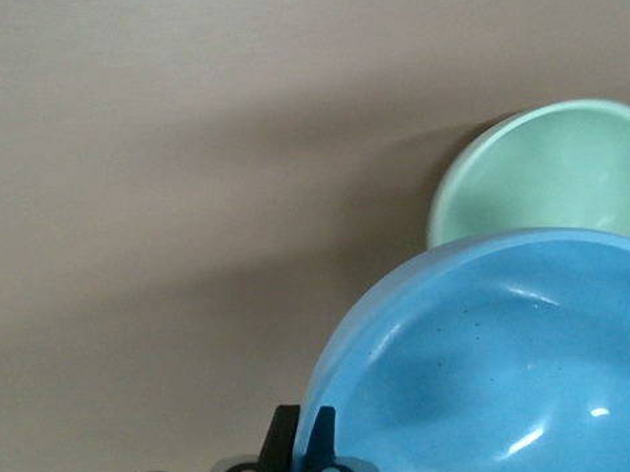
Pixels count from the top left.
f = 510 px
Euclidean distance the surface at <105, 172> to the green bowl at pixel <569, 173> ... 26.7 cm
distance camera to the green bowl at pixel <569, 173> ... 29.5 cm
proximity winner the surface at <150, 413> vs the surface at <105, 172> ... the surface at <105, 172>
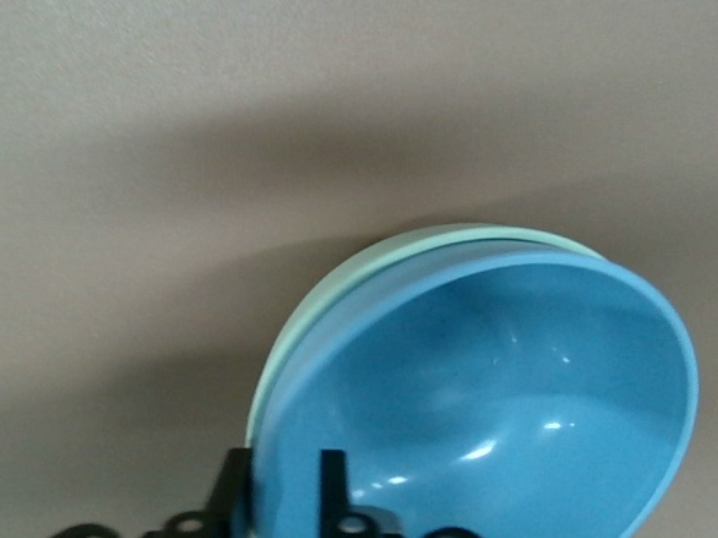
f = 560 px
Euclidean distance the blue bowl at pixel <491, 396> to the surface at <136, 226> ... 14.7 cm
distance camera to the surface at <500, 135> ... 20.1 cm
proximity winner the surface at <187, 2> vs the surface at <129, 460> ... the surface at <187, 2>
